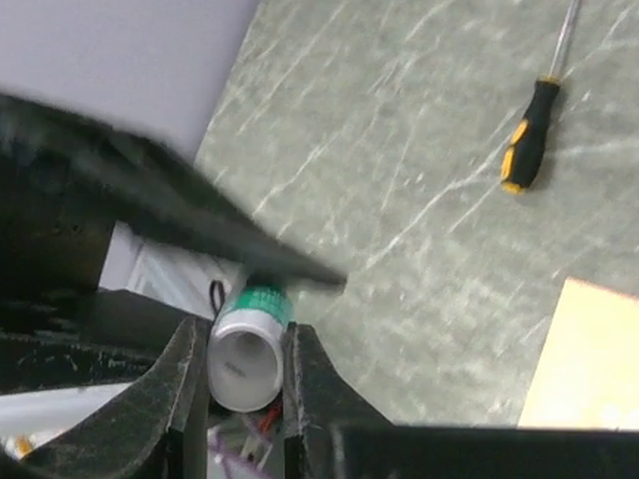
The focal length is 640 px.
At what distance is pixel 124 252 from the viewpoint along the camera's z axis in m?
0.876

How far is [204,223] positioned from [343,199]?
1.507ft

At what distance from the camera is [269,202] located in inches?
26.98

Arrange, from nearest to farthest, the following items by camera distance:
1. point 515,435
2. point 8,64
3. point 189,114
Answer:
point 515,435 < point 8,64 < point 189,114

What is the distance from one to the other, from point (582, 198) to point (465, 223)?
9.2cm

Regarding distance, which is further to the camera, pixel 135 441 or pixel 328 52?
pixel 328 52

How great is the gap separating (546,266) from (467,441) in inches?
18.21

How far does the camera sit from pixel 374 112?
596 millimetres

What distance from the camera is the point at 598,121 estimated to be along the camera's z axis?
456mm

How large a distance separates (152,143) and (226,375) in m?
0.088

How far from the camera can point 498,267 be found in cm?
49.5

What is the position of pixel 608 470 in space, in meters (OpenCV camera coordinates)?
(0.015, 0.012, 0.033)

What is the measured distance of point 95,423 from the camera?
8.4 cm

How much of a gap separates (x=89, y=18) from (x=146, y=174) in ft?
1.836

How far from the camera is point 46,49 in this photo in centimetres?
64.0

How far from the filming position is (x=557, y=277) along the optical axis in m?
0.463

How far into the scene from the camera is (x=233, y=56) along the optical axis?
2.541ft

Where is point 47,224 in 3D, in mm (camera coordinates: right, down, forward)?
(-76, -4, 174)

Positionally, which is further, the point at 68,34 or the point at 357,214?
the point at 68,34

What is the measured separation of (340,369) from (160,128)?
373 millimetres

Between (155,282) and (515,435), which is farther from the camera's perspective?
(155,282)

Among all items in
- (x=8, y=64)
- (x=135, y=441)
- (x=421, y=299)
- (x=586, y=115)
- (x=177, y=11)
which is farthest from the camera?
(x=177, y=11)

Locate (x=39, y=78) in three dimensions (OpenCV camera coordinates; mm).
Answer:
(-292, -167, 651)
